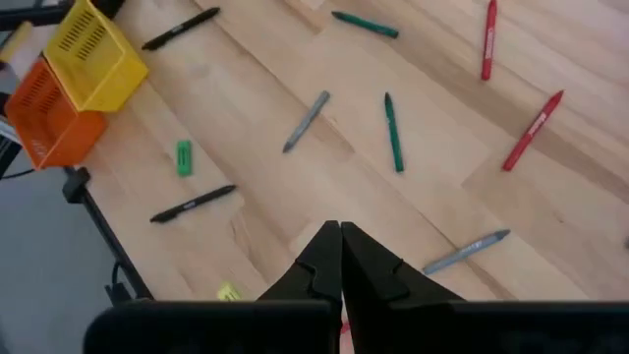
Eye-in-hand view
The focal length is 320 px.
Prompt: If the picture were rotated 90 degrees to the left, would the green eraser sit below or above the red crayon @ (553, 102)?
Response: below

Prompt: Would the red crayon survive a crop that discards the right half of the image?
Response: no

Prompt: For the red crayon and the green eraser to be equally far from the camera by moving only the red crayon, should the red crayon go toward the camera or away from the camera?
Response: away from the camera

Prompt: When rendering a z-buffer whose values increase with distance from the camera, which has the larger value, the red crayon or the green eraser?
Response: the green eraser

